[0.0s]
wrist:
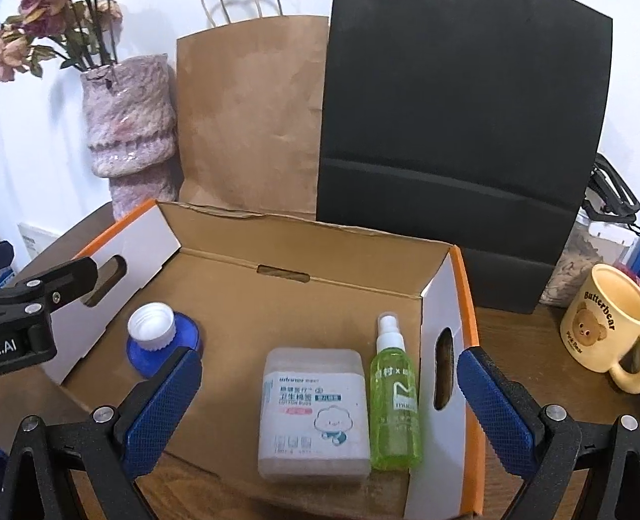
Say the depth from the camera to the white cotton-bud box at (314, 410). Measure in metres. Approx. 0.158 metres.
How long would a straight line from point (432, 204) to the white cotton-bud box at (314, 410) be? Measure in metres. Approx. 0.193 metres.
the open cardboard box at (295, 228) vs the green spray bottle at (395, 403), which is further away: The open cardboard box.
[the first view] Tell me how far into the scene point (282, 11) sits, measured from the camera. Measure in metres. Approx. 0.271 metres.
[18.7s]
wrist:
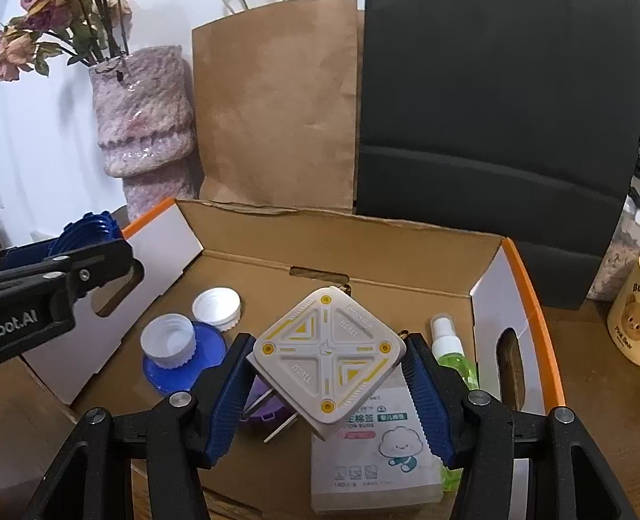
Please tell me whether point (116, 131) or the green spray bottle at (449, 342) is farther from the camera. Point (116, 131).
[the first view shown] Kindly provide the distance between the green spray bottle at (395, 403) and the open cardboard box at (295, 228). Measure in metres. Approx. 0.180 metres.
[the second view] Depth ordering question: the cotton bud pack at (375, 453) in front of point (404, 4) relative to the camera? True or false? True.
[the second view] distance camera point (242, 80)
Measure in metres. Approx. 0.273 metres.
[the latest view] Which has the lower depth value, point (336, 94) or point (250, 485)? Point (250, 485).
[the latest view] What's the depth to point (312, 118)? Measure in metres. Approx. 0.266 metres.
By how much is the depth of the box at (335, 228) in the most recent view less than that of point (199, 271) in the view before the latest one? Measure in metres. 0.058 metres.
